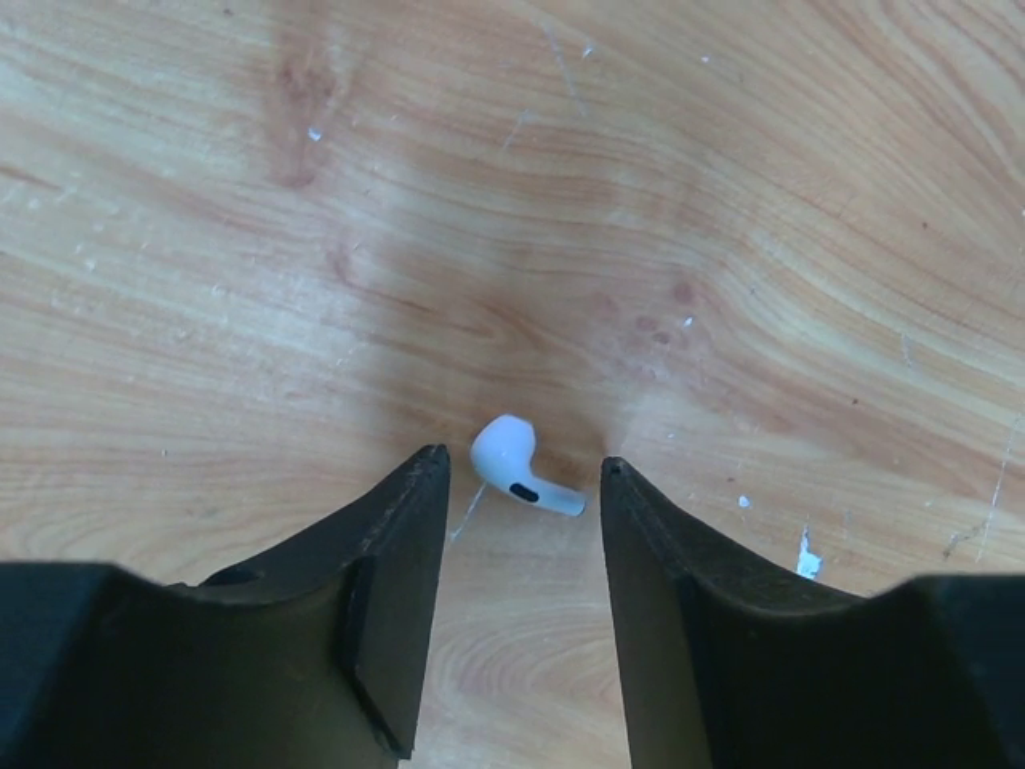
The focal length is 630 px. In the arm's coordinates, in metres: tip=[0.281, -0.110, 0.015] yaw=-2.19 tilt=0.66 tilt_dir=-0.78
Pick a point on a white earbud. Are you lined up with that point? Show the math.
White earbud: pixel (503, 447)
Spot straight below the gripper: (519, 467)
Error right in the picture ≈ -0.004 m
Error up in the picture ≈ 0.006 m
Picture right, in the arm's axes = (cos(yaw), sin(yaw)) = (cos(-2.19), sin(-2.19)) = (-0.580, -0.814)
Picture up, in the arm's axes = (-sin(yaw), cos(yaw)) = (0.814, -0.580)
Move = error right × picture right + error up × picture up = -0.004 × (-0.580, -0.814) + 0.006 × (0.814, -0.580) = (0.007, 0.000) m
New position = tip + move = (0.281, -0.110) + (0.007, 0.000) = (0.288, -0.110) m
Length of the move = √(0.007² + 0.000²) = 0.007 m
Lined up (within 0.02 m)? 0.007 < 0.02, so yes
